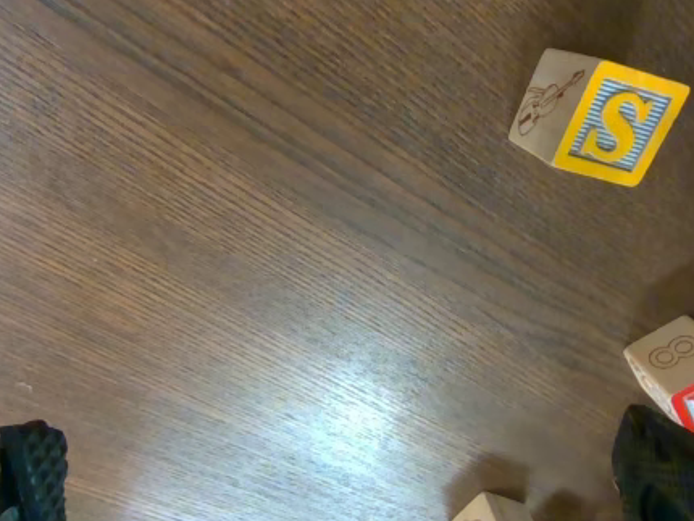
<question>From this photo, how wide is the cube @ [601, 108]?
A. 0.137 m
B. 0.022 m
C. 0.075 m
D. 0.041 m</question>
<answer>D.</answer>
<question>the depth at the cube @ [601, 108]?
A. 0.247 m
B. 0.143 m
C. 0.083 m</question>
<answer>B.</answer>
